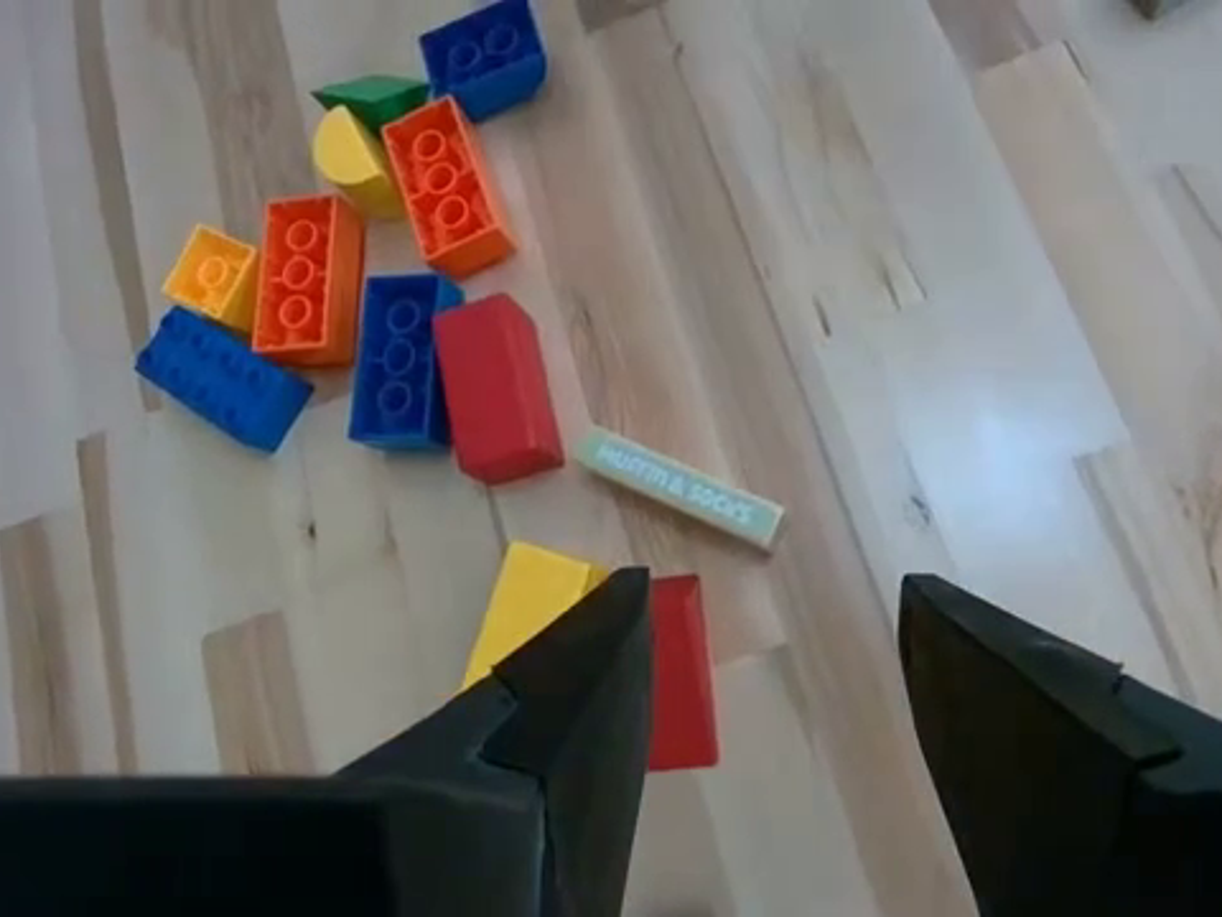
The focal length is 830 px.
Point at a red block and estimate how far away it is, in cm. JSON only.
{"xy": [495, 380], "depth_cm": 28.8}
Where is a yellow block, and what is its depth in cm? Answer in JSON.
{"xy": [546, 582], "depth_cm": 27.1}
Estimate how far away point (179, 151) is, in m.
0.373
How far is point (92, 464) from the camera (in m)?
0.348
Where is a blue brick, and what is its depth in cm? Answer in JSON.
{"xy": [199, 365], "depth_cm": 32.2}
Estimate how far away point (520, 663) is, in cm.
7.7
